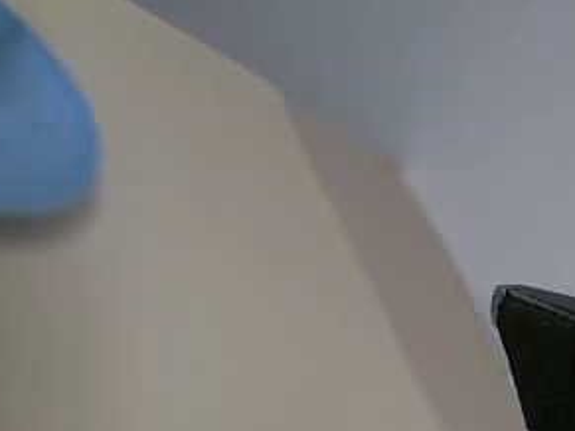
Q1. Checking: how far is the surface at x=532, y=313 from my camera right now (inches)?
A1. 3.8 inches.

Q2. Checking: how far is the surface at x=293, y=155 from my camera right now (inches)?
A2. 26.5 inches.

Q3. Checking: how far is the surface at x=72, y=56 from my camera right now (inches)?
A3. 19.8 inches.

Q4. Checking: how far is the surface at x=315, y=200 from my camera right now (inches)?
A4. 25.0 inches.

Q5. Checking: how far is the surface at x=82, y=127 from my camera right now (inches)?
A5. 16.4 inches.

Q6. Checking: how far is the surface at x=368, y=354 from my camera right now (inches)?
A6. 20.0 inches.

Q7. Camera-to-surface at x=38, y=180 range (inches)?
A7. 14.2 inches.

